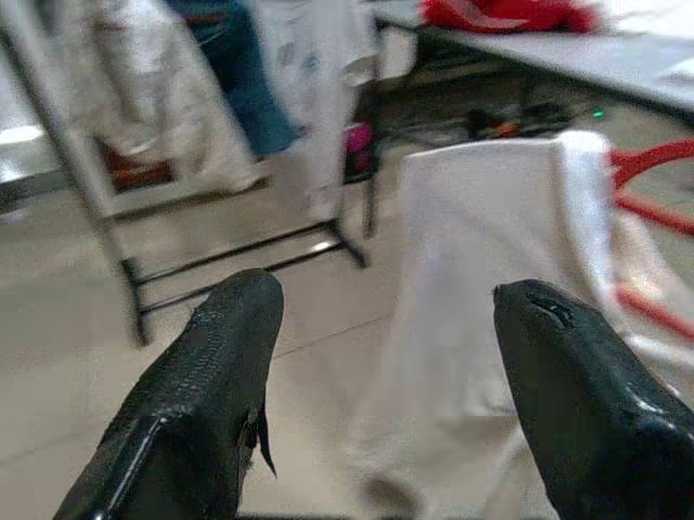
Work out how far pixel (x=258, y=129) is from the camera's viewpoint.
a) 43 cm
b) 93 cm
Answer: b
From where the camera sits, does pixel (x=241, y=52) lie nearer than pixel (x=315, y=121)?
a) No
b) Yes
Answer: b
Work out how far pixel (x=348, y=38) is from the camera's viewpoint.
a) 46 cm
b) 94 cm
Answer: b
Can you tell how far pixel (x=235, y=126) is from the camera?
a) 403 cm
b) 46 cm
c) 196 cm
d) 95 cm
Answer: d
I'm checking: pixel (x=255, y=160) further than 50 cm from the camera?
a) No
b) Yes
Answer: b
For this image, determine the depth of pixel (x=179, y=69).
a) 134 cm
b) 84 cm
c) 215 cm
Answer: b
Estimate how far pixel (x=315, y=121) lies from pixel (x=255, y=160) in the physical scene.
a) 18 cm
b) 33 cm
Answer: a
